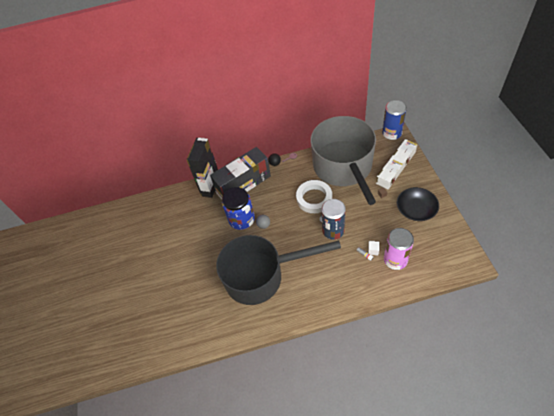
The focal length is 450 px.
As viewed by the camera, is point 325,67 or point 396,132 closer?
point 396,132

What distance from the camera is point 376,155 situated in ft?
4.887

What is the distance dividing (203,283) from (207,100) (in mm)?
757

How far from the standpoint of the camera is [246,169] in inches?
54.58

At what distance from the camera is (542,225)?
2.228 m

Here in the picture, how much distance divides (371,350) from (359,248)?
2.858 feet

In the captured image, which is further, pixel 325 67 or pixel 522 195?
pixel 522 195

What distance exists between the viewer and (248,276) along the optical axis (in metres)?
1.279

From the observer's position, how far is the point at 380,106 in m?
2.811

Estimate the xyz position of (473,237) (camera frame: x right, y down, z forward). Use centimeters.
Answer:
(56.0, 8.5, 128.2)

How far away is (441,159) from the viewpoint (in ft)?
8.282

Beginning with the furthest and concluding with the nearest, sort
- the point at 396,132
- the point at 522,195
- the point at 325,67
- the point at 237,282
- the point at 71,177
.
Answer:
the point at 522,195
the point at 71,177
the point at 325,67
the point at 396,132
the point at 237,282

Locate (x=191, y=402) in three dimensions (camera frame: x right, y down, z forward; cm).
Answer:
(-36.5, 83.1, 192.0)

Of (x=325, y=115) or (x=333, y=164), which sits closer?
(x=333, y=164)

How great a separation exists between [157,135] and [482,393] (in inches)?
65.92

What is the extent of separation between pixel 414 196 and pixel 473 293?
3.117ft

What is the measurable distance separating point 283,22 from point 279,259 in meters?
0.837

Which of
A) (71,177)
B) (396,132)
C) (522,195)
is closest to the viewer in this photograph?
(396,132)

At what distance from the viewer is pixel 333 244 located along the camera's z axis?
1175 mm

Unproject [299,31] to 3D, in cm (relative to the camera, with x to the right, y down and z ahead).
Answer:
(8.0, -61.8, 157.6)

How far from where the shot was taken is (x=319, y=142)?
1.498m

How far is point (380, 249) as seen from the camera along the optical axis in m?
1.291

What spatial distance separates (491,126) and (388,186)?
1.585 metres
